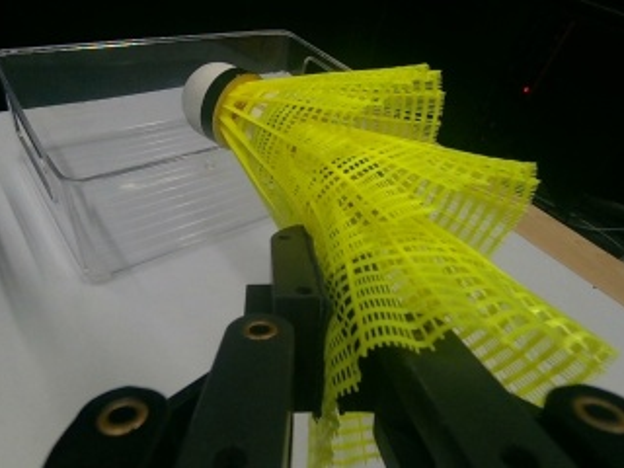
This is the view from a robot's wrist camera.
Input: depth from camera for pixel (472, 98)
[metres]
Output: 1.468 m
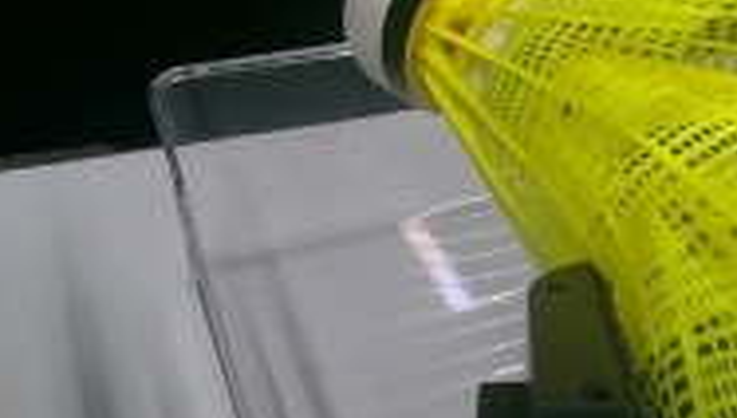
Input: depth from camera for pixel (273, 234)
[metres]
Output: 0.322 m
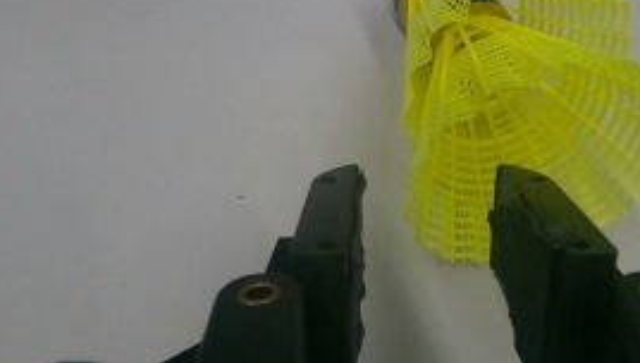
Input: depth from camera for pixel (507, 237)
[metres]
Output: 0.088 m
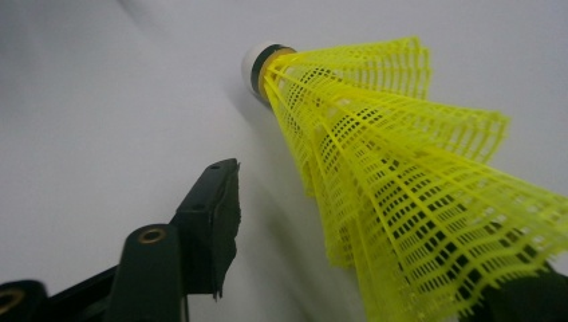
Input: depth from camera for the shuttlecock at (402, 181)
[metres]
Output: 0.065 m
